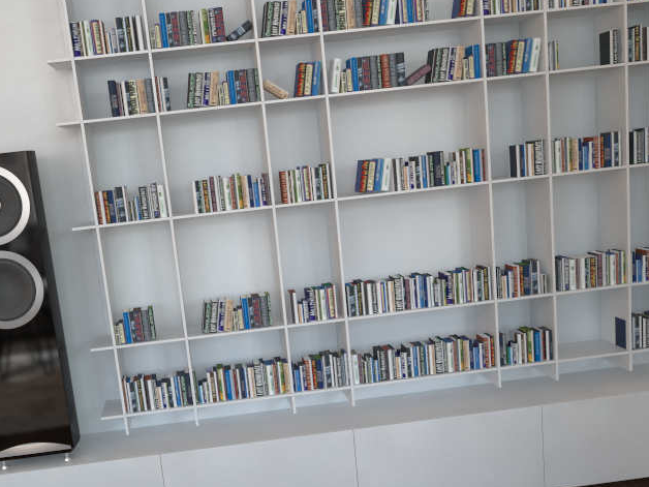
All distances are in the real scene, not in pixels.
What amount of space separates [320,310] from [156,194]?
2.18ft

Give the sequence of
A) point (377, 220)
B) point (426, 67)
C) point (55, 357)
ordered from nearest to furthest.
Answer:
1. point (55, 357)
2. point (426, 67)
3. point (377, 220)

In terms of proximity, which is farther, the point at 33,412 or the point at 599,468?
the point at 599,468

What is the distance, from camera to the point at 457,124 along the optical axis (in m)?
3.31

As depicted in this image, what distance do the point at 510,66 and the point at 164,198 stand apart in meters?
1.19

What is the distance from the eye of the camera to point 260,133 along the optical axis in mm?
3126

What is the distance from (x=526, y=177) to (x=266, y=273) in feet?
3.07

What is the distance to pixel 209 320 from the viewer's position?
9.93 ft

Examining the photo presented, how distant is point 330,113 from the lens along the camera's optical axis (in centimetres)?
324

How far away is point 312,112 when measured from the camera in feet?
10.6

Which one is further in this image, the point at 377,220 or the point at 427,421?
the point at 377,220

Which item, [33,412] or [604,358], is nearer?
[33,412]

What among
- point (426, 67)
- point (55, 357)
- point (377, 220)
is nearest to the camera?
point (55, 357)

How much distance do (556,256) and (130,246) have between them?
4.84 feet

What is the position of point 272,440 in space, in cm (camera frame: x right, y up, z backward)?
(-17, -64, -294)

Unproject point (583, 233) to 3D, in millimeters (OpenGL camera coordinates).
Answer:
(934, 31, -3416)

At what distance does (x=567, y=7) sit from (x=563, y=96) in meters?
0.36

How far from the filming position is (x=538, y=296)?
3174 mm

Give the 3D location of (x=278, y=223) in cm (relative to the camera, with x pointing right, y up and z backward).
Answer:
(-16, 7, -324)

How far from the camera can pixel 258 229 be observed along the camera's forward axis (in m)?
3.24

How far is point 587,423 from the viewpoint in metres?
3.10

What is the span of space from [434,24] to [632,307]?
1.29m

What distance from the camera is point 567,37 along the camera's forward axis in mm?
3344
